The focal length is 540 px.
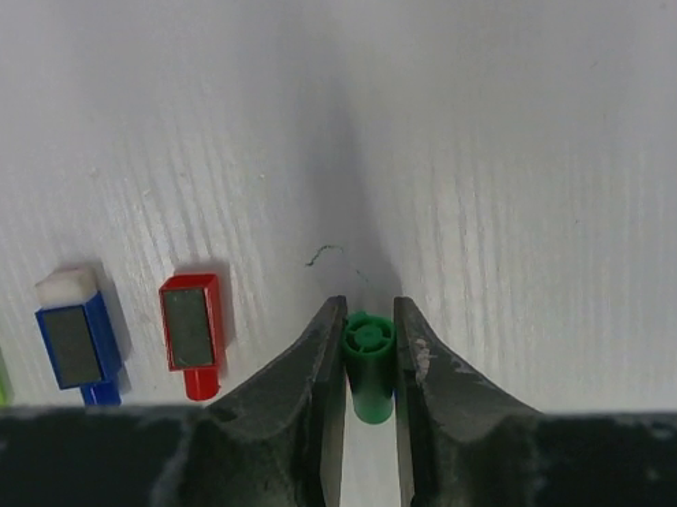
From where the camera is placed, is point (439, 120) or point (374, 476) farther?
point (374, 476)

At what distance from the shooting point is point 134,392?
15.7 cm

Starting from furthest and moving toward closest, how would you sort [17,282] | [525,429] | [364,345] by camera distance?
[17,282] → [364,345] → [525,429]

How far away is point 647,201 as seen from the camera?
0.144 metres

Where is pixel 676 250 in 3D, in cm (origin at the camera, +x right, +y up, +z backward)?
(9.9, 0.1, -14.8)

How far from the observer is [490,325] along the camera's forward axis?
15.3cm

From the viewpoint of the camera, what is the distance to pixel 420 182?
5.56 inches

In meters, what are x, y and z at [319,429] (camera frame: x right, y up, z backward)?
(-0.002, -0.024, -0.073)

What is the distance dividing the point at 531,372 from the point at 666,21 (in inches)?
4.09

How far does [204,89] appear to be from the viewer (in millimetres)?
134

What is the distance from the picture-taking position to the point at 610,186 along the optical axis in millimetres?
142

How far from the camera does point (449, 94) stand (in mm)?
135

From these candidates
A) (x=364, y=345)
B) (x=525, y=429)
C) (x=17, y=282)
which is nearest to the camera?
(x=525, y=429)

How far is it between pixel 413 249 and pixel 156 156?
0.235 feet

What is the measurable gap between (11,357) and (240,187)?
8.0 centimetres

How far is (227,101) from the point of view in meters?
0.135

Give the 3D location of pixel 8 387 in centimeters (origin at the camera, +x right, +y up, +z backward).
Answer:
(-9.2, -3.7, -15.6)

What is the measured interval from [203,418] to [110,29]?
0.404 ft

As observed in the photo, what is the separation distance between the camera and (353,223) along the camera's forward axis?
0.144 meters

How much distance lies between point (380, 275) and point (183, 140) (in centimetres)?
6.3

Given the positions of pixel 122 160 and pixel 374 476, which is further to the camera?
pixel 374 476

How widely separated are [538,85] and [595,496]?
0.125 meters
